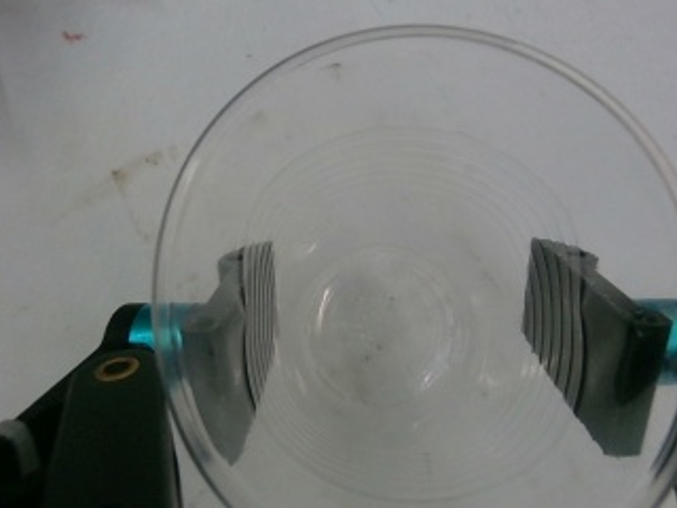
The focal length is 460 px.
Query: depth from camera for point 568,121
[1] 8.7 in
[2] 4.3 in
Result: [1] 8.7 in
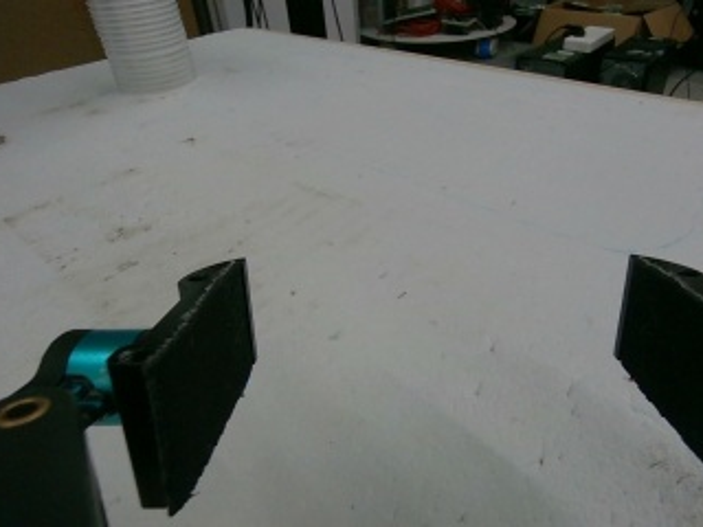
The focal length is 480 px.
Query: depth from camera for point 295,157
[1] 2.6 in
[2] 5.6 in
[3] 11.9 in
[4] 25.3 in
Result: [3] 11.9 in
